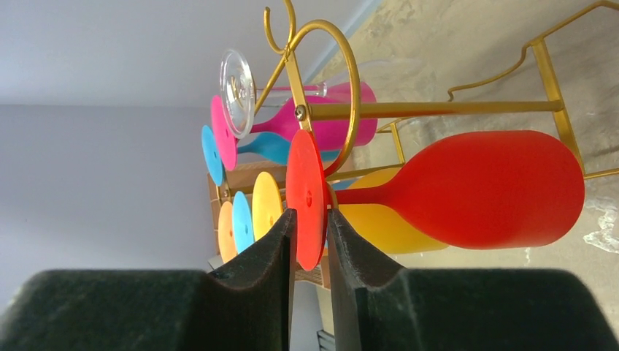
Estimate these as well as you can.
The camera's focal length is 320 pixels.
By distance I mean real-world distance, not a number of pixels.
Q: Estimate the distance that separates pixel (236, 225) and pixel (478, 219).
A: 22.7 cm
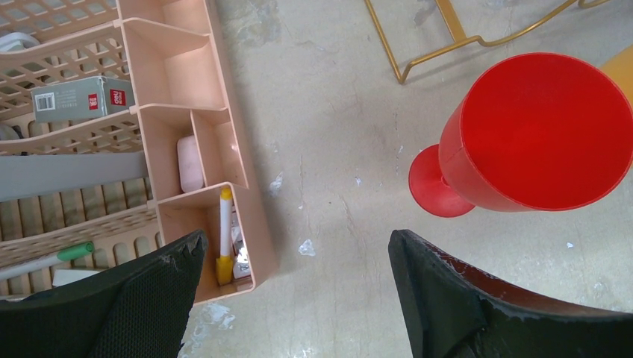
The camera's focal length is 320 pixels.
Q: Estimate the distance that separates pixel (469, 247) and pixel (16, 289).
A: 46.8 cm
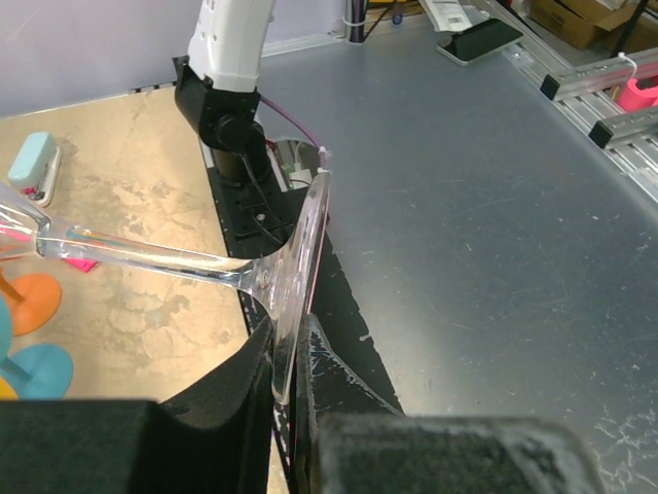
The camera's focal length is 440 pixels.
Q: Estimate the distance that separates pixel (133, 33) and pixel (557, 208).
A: 64.7 cm
